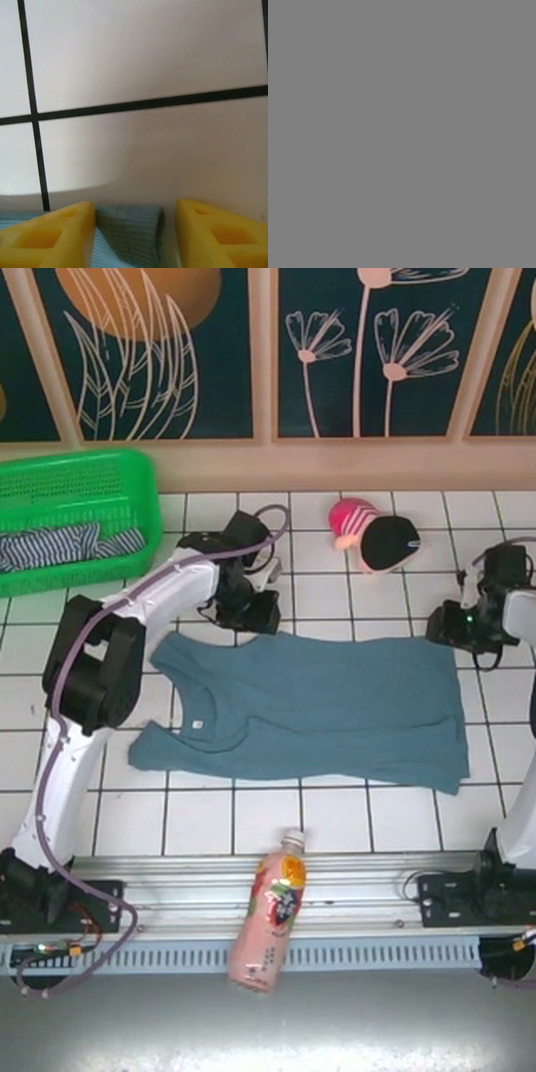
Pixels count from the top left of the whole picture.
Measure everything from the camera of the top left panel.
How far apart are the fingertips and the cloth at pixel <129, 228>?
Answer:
0.6 centimetres in a straight line.
